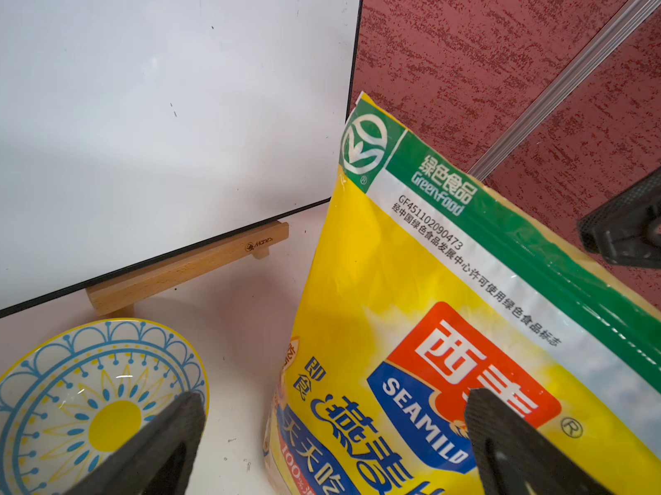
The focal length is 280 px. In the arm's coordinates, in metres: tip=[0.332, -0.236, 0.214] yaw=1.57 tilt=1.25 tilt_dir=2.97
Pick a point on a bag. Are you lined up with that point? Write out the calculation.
Bag: pixel (452, 301)
Going straight down, the gripper lands at: (223, 468)
Gap right in the picture ≈ 0.065 m
Gap up in the picture ≈ 0.050 m
Picture right, in the arm's axes = (cos(yaw), sin(yaw)) = (cos(1.57), sin(1.57)) = (0.001, 1.000)
Picture up, in the arm's axes = (-sin(yaw), cos(yaw)) = (-1.000, 0.001)
Move = gap right × picture right + gap up × picture up = 0.065 × (0.001, 1.000) + 0.050 × (-1.000, 0.001) = (-0.050, 0.065) m
Target = tip + move = (0.332, -0.236) + (-0.050, 0.065) = (0.282, -0.171) m
Distance to move = √((-0.050)² + 0.065²) = 0.082 m
Lined up (within 0.02 m)? 0.082 ≥ 0.02, so no
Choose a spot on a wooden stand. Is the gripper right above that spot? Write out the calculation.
Wooden stand: pixel (113, 296)
Going straight down, the gripper lands at: (223, 468)
Gap right in the picture ≈ -0.117 m
Gap up in the picture ≈ 0.091 m
Picture right, in the arm's axes = (cos(yaw), sin(yaw)) = (cos(1.57), sin(1.57)) = (0.001, 1.000)
Picture up, in the arm's axes = (-sin(yaw), cos(yaw)) = (-1.000, 0.001)
Move = gap right × picture right + gap up × picture up = -0.117 × (0.001, 1.000) + 0.091 × (-1.000, 0.001) = (-0.091, -0.117) m
Target = tip + move = (0.332, -0.236) + (-0.091, -0.117) = (0.241, -0.353) m
Distance to move = √((-0.091)² + (-0.117)²) = 0.148 m
Lined up (within 0.02 m)? 0.148 ≥ 0.02, so no
